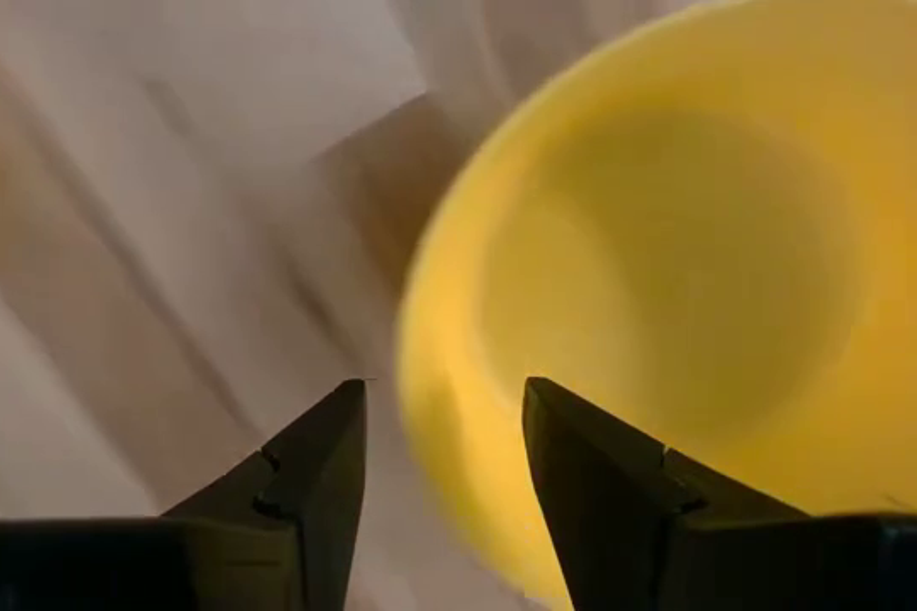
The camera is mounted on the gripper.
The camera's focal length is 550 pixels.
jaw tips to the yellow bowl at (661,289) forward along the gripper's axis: 1.3in
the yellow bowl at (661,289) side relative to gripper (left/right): right
